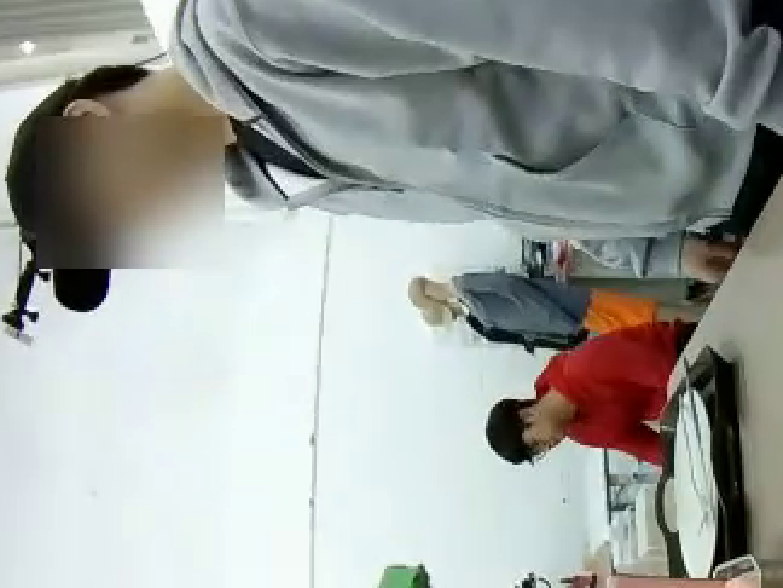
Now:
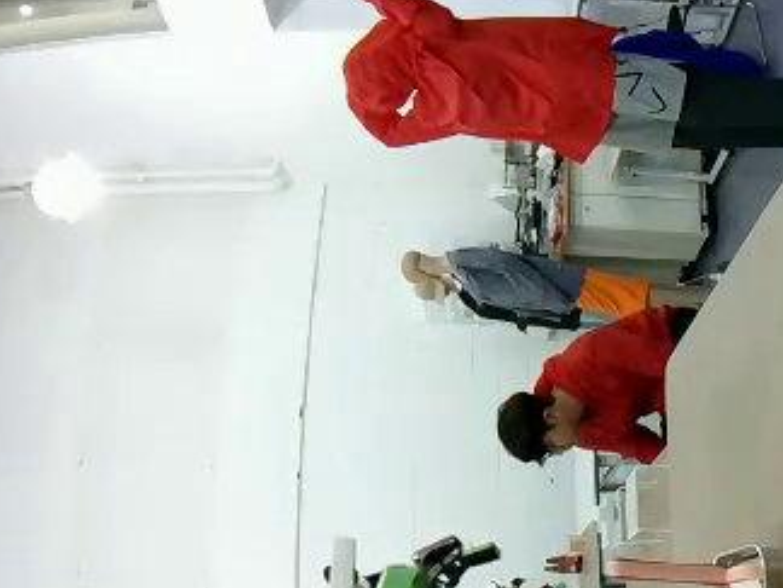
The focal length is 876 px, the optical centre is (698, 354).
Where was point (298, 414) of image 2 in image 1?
[310, 442]
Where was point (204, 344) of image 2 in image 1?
[213, 375]
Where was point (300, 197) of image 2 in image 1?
[306, 228]
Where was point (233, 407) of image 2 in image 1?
[244, 437]
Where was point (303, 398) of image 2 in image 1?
[314, 426]
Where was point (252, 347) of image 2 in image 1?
[262, 377]
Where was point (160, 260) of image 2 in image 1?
[168, 292]
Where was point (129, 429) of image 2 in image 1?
[141, 461]
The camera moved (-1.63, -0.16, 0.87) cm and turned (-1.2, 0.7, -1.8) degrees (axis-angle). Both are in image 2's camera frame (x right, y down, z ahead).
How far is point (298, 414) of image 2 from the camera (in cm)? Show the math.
Match in image 1: (310, 442)
Lens distortion: too large to triangulate
Depth: about 461.8 cm
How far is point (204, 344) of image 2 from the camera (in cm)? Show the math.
Match in image 1: (213, 375)
Lens distortion: too large to triangulate
Depth: about 452.7 cm
